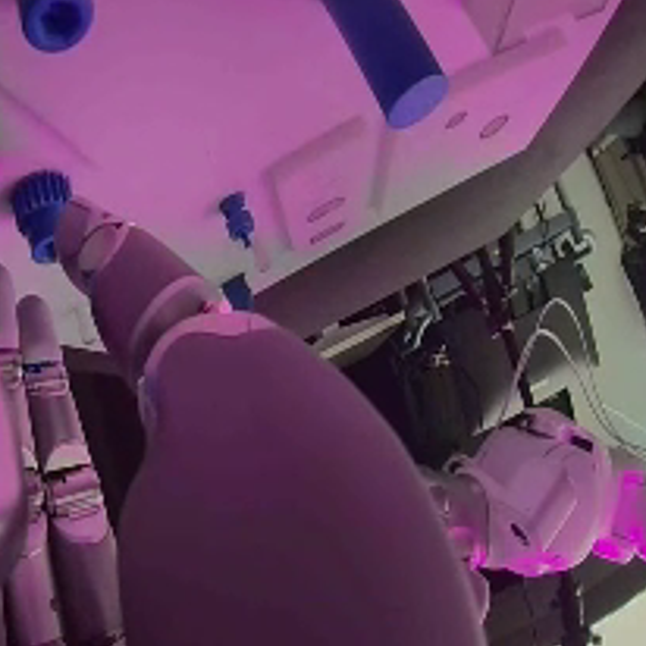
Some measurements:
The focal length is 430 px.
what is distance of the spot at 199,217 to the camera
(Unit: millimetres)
202 mm
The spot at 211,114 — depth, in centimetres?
13.7 cm
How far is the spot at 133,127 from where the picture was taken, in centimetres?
11.9 cm
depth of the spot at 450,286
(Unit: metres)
1.506 m
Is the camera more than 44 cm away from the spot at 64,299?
No
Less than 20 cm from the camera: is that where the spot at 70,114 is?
Yes
